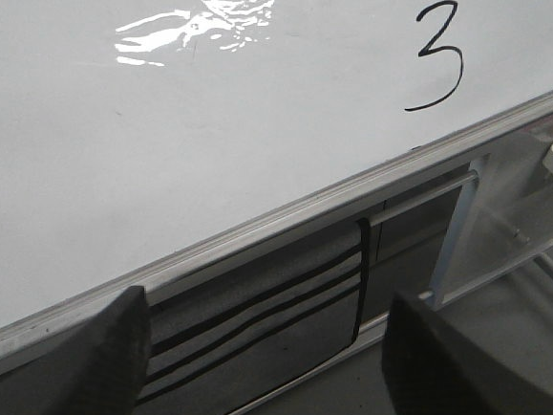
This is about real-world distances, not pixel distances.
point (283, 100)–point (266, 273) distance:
18.7 cm
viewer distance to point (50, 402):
6.6 cm
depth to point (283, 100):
33.2 cm
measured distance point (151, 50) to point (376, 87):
16.6 cm
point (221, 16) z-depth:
30.2 cm
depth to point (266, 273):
45.6 cm
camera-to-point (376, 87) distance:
35.4 cm
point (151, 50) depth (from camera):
29.1 cm
